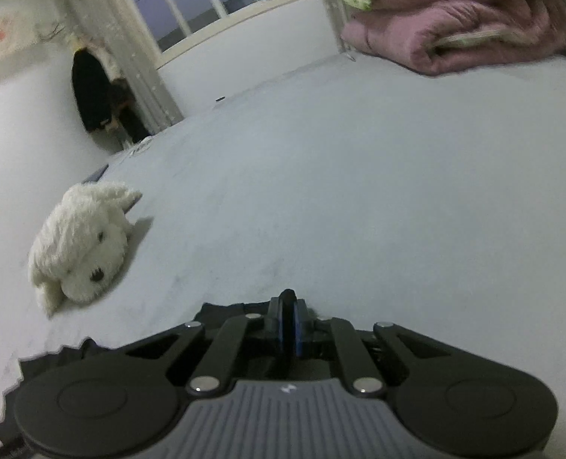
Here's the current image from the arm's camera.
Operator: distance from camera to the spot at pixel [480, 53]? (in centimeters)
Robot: 33.9
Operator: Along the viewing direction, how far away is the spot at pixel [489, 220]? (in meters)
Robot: 0.146
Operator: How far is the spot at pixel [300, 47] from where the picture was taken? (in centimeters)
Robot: 166.1
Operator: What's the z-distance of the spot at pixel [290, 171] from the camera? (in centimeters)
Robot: 30.0
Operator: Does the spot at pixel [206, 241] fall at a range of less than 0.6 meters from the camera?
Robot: yes
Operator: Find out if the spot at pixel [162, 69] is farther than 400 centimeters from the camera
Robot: no
